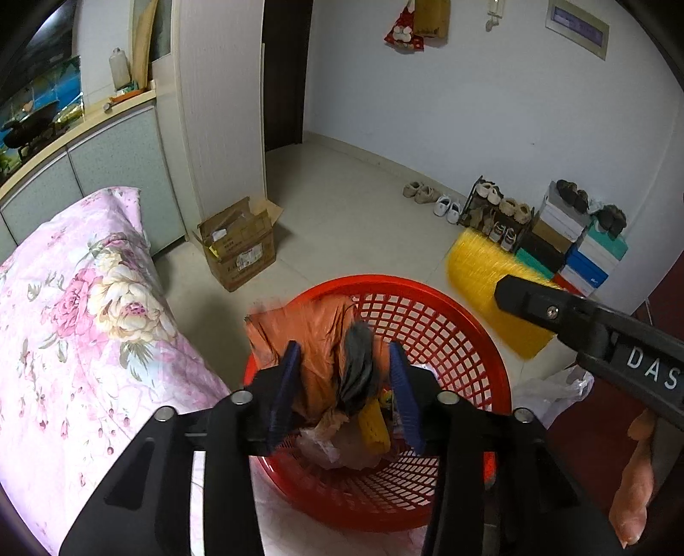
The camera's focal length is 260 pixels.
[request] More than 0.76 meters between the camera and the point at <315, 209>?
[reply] Yes
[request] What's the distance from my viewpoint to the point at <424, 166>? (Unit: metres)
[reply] That's 1.65 meters.
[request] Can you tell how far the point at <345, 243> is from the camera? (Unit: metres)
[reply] I'd estimate 1.26 meters.
